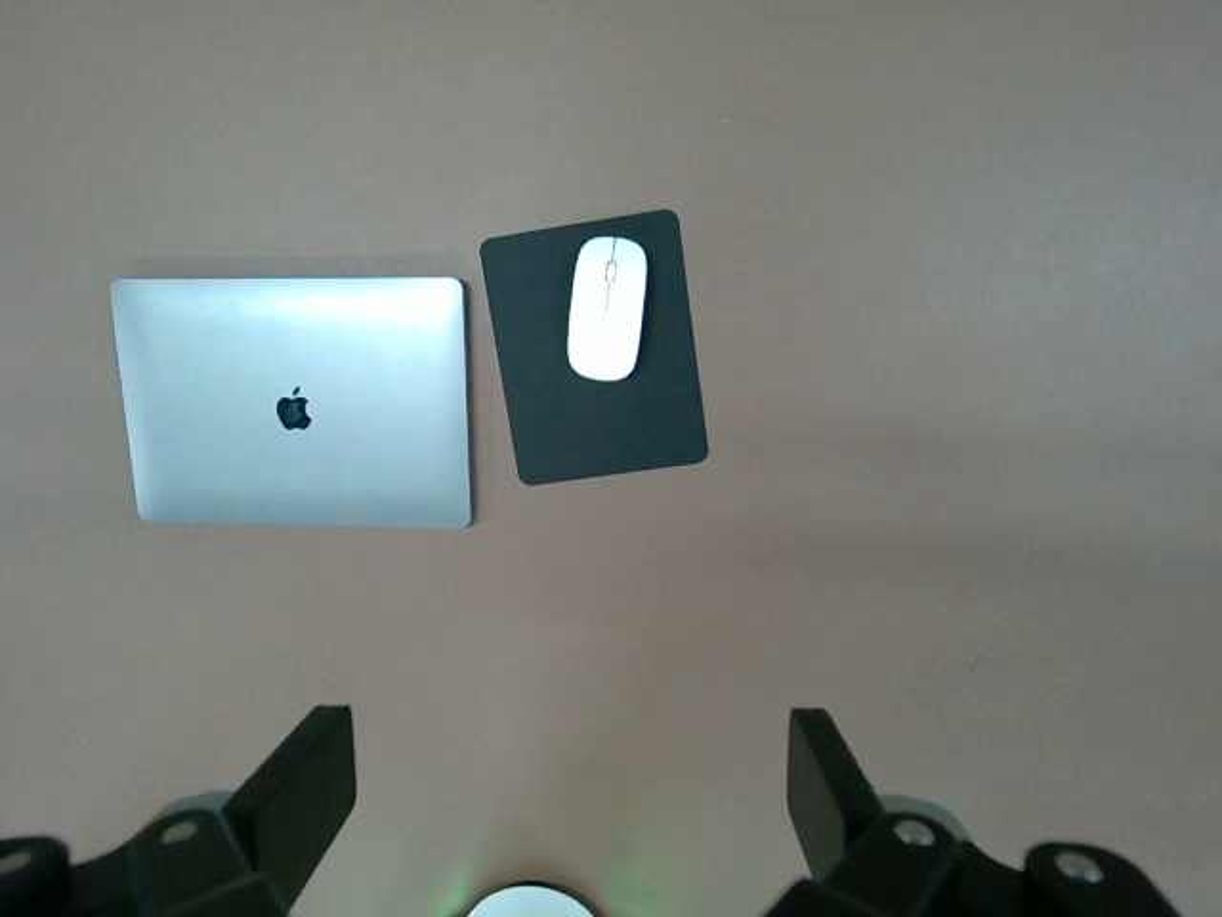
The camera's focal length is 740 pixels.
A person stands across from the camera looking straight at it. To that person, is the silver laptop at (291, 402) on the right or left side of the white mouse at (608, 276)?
right
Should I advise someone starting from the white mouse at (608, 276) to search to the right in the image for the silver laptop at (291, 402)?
no
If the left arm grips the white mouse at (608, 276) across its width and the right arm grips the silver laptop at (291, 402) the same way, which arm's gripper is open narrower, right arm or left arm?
left arm
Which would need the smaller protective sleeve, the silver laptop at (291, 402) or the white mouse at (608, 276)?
the white mouse
